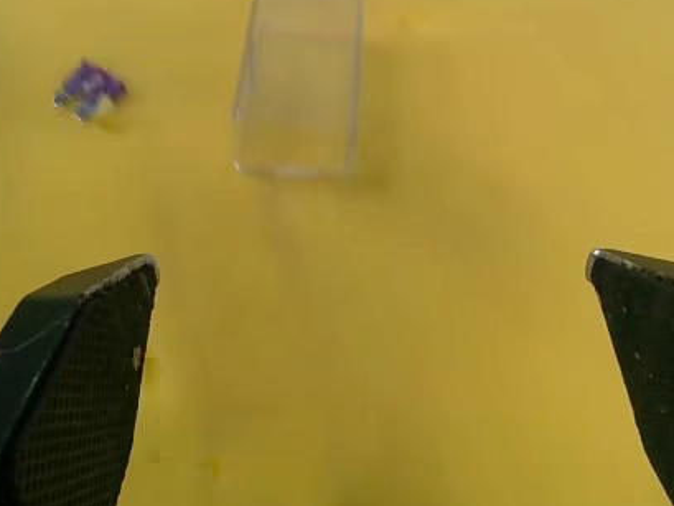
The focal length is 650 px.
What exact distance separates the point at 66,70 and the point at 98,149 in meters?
0.037

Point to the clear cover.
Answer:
[300,79]

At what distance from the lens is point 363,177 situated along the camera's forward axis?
19.4cm

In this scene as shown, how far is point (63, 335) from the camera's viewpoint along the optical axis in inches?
2.69

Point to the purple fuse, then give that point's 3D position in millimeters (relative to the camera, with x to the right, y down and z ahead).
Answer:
[88,89], at (-80, -53, 202)

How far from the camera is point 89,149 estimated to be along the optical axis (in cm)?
19.2

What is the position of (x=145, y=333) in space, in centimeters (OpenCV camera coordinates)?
(-2.9, 1.2, 9.9)

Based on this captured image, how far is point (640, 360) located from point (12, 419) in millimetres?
79

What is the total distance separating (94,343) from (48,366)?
11 mm

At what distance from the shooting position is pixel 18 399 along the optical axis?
6.1 centimetres

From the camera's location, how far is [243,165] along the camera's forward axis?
0.636 ft

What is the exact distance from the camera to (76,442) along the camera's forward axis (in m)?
0.070

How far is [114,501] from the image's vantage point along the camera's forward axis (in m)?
0.082

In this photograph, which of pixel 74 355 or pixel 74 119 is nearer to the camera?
pixel 74 355

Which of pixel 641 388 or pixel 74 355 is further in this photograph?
pixel 641 388

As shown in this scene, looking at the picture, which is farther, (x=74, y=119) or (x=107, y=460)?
(x=74, y=119)

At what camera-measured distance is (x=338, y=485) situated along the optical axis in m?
0.130

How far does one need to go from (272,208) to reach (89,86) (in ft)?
0.248

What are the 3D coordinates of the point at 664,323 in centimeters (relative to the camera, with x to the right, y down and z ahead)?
(4.2, 0.9, 8.4)
